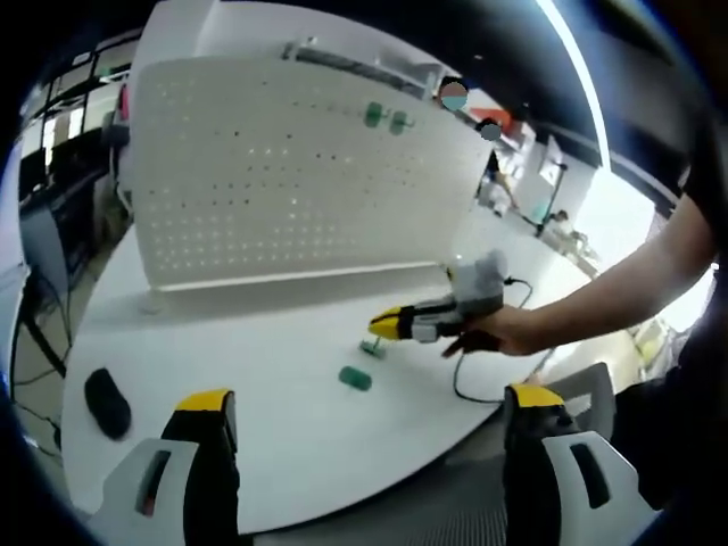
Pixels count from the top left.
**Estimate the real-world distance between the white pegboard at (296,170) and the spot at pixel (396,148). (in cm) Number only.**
18.0

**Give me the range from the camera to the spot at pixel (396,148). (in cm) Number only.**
38.3

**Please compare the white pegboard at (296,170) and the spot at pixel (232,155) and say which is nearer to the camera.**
spot at pixel (232,155)

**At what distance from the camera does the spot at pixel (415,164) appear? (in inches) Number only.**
16.7

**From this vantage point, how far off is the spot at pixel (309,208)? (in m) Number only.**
0.380

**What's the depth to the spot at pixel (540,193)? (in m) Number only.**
3.780

